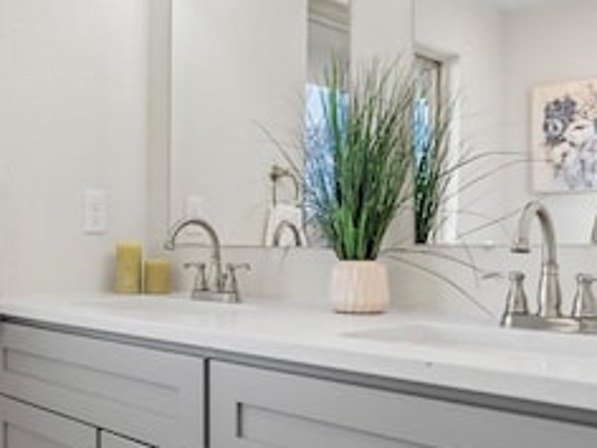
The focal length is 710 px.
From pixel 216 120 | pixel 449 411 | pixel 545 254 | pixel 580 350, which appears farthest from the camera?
pixel 216 120

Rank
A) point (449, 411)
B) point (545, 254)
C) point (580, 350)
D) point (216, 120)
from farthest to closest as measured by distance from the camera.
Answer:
point (216, 120), point (545, 254), point (580, 350), point (449, 411)

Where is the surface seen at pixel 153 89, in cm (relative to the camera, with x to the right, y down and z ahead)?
(-47, -42, 221)

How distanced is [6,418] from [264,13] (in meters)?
1.27

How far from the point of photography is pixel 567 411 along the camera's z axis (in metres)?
0.91

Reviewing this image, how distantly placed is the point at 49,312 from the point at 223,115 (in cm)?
80

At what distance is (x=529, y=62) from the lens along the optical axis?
1626mm

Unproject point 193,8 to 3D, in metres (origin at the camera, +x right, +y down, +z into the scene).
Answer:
(-0.32, -0.64, 2.13)

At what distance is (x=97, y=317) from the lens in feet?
4.71

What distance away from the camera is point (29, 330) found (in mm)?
1603

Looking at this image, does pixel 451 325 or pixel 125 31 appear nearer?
pixel 451 325

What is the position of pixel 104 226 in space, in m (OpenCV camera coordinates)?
(-0.58, 0.01, 2.06)

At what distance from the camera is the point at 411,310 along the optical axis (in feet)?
5.63

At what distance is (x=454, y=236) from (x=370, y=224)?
18 cm

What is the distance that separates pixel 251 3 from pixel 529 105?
2.63 ft

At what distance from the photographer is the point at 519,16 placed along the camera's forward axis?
5.37 ft

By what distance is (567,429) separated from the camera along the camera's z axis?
906 millimetres

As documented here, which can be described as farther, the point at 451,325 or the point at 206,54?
the point at 206,54

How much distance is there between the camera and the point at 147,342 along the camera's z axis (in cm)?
134

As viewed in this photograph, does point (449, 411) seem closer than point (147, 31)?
Yes

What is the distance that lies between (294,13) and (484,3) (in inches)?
18.7

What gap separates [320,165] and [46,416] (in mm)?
861

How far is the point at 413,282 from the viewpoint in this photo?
1723 mm
